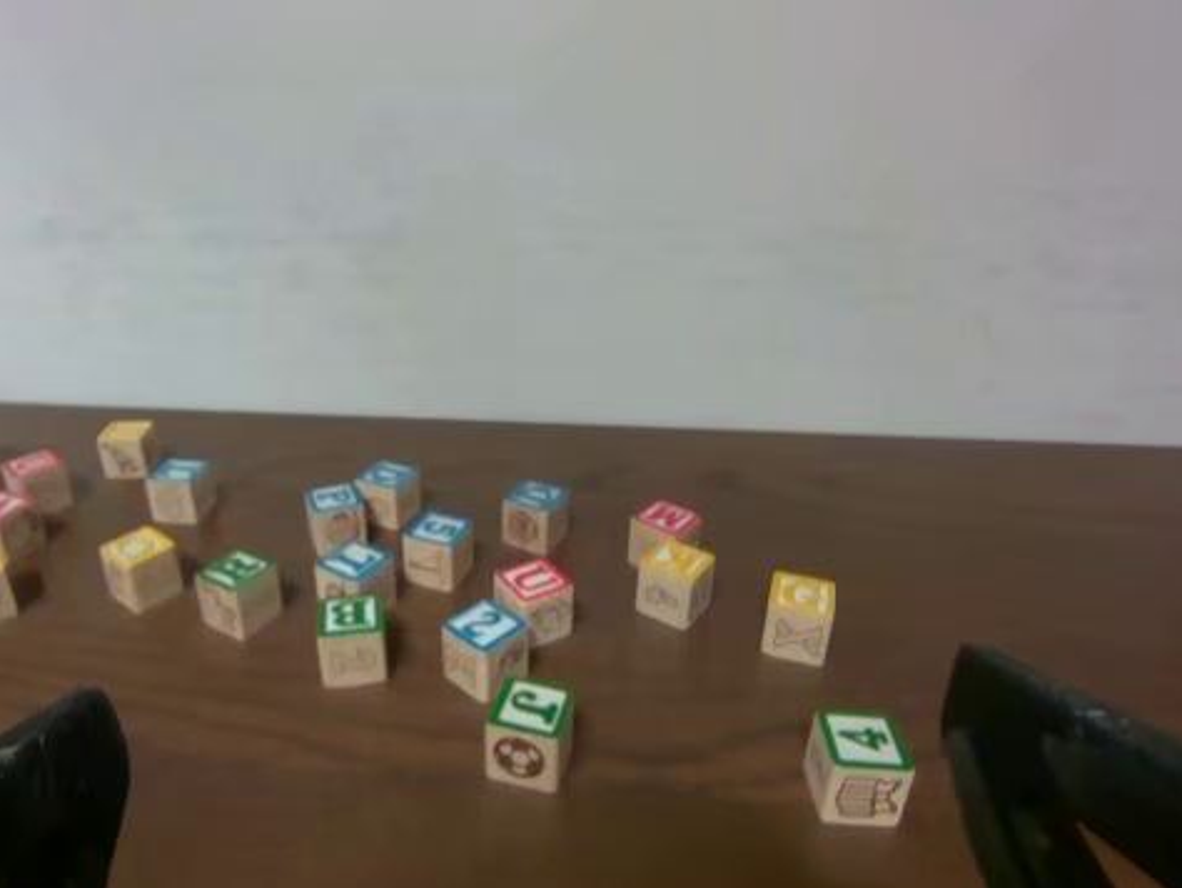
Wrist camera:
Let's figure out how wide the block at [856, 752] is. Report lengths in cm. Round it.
4 cm
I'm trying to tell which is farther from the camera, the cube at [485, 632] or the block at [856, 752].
The cube
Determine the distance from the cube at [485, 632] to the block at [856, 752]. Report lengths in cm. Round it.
16 cm
